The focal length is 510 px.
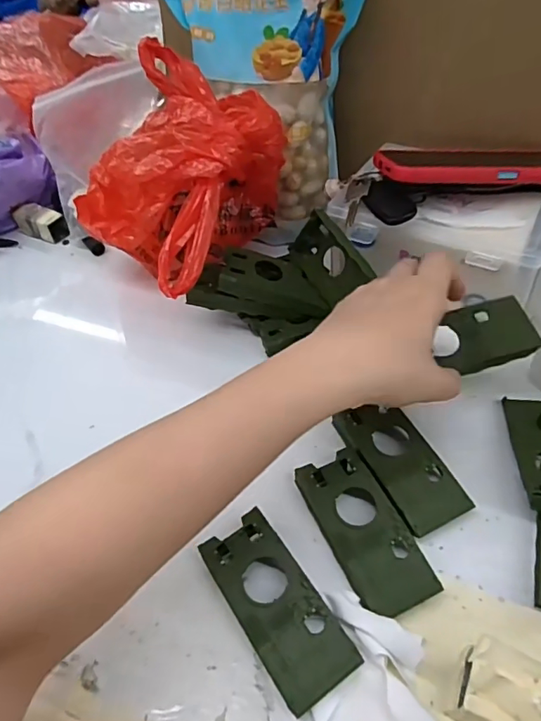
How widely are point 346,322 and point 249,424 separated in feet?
0.263

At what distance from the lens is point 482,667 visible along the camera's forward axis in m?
0.243

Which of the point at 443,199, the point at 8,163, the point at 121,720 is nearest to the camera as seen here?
the point at 121,720

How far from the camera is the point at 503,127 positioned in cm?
47.4

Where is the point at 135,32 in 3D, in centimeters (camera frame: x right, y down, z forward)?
(-15.7, -38.1, 59.1)

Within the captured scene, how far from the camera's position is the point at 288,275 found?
445 mm

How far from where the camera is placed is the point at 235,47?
45.3cm

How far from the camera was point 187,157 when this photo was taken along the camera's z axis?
391mm

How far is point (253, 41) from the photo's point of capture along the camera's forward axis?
450mm

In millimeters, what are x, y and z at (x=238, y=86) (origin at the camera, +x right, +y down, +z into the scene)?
(-30, -253, 470)

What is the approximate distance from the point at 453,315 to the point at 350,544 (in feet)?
0.573

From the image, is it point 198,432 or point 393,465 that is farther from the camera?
point 393,465

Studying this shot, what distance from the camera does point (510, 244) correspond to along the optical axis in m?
0.398

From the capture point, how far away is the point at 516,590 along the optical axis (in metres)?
0.305

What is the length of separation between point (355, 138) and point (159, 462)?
402 millimetres

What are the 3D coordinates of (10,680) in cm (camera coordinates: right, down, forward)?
(-10.8, 13.3, 21.2)

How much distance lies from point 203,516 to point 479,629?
17.4 centimetres

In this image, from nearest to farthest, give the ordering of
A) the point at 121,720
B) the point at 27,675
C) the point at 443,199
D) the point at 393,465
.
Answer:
the point at 27,675
the point at 121,720
the point at 393,465
the point at 443,199

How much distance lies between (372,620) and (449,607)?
52mm

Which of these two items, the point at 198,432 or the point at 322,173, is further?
the point at 322,173

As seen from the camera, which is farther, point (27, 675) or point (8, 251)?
point (8, 251)

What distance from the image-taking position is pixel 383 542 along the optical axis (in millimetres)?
310

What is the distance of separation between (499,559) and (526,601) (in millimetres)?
26
